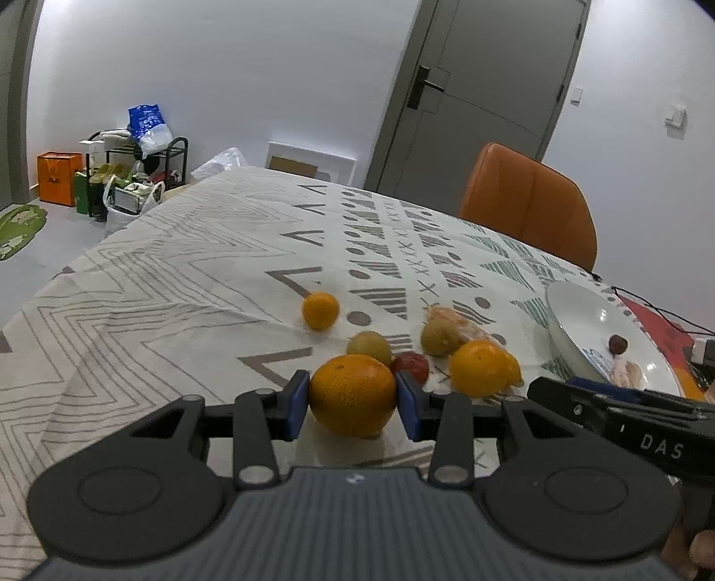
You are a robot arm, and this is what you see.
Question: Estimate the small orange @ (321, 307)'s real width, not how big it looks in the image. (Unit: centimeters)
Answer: I'd put it at 2.5 cm.

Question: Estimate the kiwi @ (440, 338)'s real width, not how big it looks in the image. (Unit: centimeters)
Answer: I'd put it at 2.8 cm.

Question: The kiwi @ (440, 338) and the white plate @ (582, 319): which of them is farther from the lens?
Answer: The white plate is further.

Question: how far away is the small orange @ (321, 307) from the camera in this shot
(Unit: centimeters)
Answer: It's about 21.7 cm away.

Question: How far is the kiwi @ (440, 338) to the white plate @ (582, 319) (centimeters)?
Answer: Somewhere around 23.1 cm.

